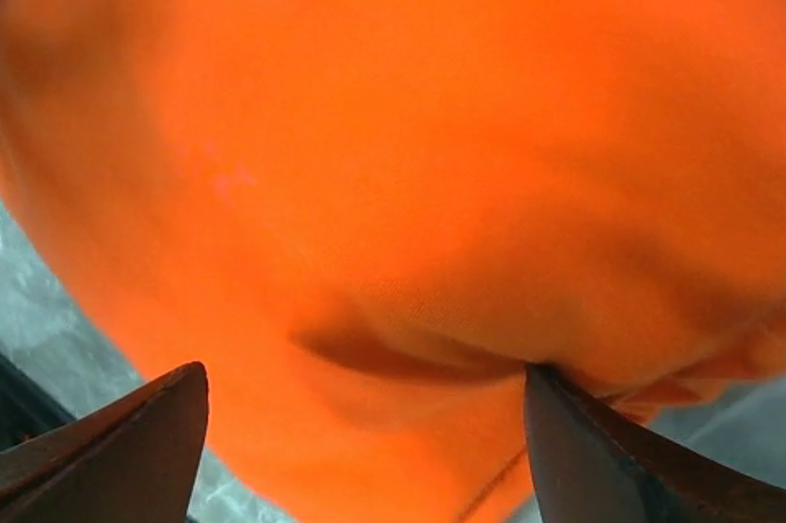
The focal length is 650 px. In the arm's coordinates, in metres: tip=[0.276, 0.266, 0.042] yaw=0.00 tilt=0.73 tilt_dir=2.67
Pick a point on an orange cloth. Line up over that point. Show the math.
Orange cloth: at (367, 160)
Where the gripper would land: (394, 355)
Error right in the image ≈ -0.009 m
Error up in the image ≈ 0.046 m
Image right, in the arm's axes = (cos(yaw), sin(yaw)) = (cos(0.00), sin(0.00)) = (1.000, 0.000)
Image up, in the arm's axes = (-sin(yaw), cos(yaw)) = (0.000, 1.000)
Move = error right * image right + error up * image up = -0.009 * (1.000, 0.000) + 0.046 * (0.000, 1.000) = (-0.009, 0.046) m
Goal = tip + move = (0.276, 0.266) + (-0.009, 0.046) = (0.267, 0.312) m
Length of the move = sqrt((-0.009)^2 + 0.046^2) = 0.047 m
Lined up before moving (within 0.02 m)? 0.047 >= 0.02, so no
